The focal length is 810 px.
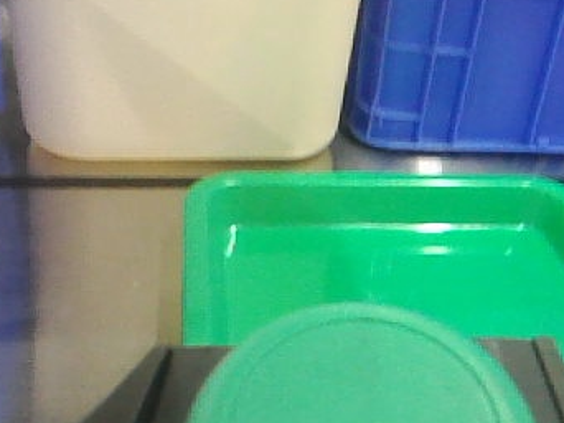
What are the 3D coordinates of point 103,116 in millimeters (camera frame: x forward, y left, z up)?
(556, 119, 64)

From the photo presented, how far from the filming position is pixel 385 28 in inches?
22.73

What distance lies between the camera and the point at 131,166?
580mm

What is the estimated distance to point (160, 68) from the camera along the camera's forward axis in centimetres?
53.9

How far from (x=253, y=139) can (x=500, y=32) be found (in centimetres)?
19.7

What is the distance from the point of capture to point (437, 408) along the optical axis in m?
0.082

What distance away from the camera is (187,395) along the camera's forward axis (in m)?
0.102

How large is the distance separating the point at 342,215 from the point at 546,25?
0.215 meters

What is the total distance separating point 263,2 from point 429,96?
15.7 centimetres

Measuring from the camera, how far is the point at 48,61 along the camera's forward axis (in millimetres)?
532

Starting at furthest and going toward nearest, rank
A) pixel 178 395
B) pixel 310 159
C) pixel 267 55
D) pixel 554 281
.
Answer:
pixel 310 159 > pixel 267 55 > pixel 554 281 > pixel 178 395

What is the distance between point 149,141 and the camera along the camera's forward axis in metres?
0.572

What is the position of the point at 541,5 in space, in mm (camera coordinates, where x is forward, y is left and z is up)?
(574, -188, 149)

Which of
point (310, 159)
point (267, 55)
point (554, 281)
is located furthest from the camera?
point (310, 159)

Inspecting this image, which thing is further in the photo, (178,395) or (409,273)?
(409,273)

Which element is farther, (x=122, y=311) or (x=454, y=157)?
(x=454, y=157)

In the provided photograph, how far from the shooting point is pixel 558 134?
0.637 meters

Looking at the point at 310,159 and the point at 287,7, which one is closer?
the point at 287,7

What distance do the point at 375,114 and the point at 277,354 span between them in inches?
21.06

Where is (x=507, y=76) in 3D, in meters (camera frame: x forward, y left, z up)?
(0.604, -0.171, 0.102)

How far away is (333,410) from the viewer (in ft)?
0.269

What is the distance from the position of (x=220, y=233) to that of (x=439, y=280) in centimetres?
13.7

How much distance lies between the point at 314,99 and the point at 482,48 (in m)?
0.132
